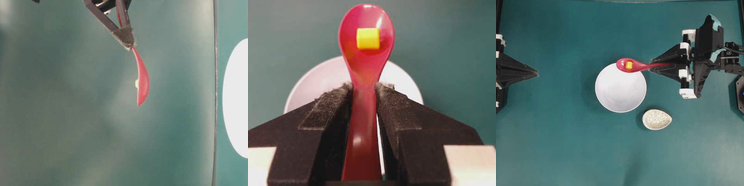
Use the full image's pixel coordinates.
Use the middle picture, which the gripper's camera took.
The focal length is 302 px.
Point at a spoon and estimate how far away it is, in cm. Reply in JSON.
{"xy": [365, 51], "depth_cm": 17.6}
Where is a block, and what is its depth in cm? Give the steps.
Location: (368, 38)
Edge pixels: (356, 38), (379, 38)
Apparent size = 379 - 356 = 23 px
Actual size: about 1.4 cm
Distance = focal length * actual size / apparent size = 302 * 1.4 / 23 = 18.4 cm
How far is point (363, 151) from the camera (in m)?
0.12
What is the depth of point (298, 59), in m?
0.46
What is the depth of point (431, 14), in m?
0.51
